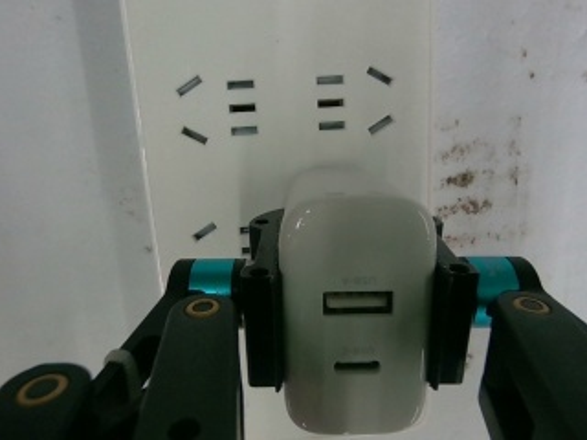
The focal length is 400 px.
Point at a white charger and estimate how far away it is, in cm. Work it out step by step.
Position in the image: (356, 233)
Edge pixels: (283, 300), (428, 300)
Size in the image = 428 - 283 = 145 px
Physical size ~ 2.9 cm
Distance = focal length * physical size / size in the image = 400 * 2.9 / 145 = 8.0 cm
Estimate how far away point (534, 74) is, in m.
0.144
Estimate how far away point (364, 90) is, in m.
0.114
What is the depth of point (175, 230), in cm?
12.0
